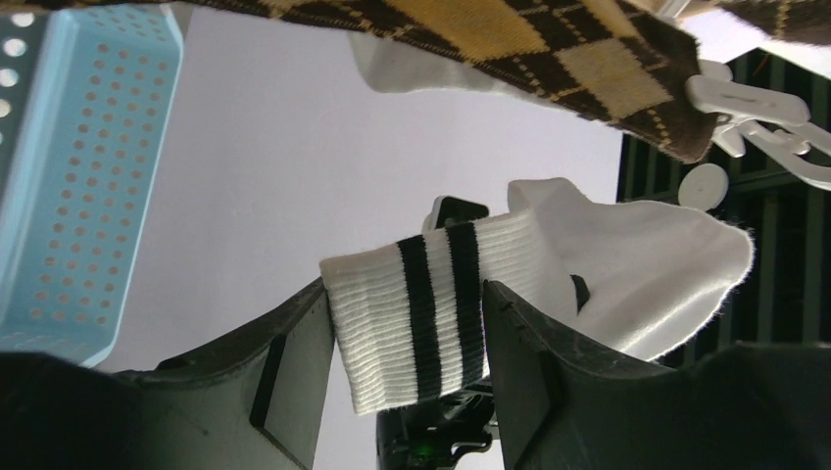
Prompt: Suppose the image is mirrored so that its left and right trade places. Is the pale blue perforated plastic basket near (90, 131) then on the right or left side?
(A) right (B) left
Response: A

Prompt: Would the sock near (659, 259) be right of centre in a horizontally flipped copy of this image?
(A) no (B) yes
Response: A

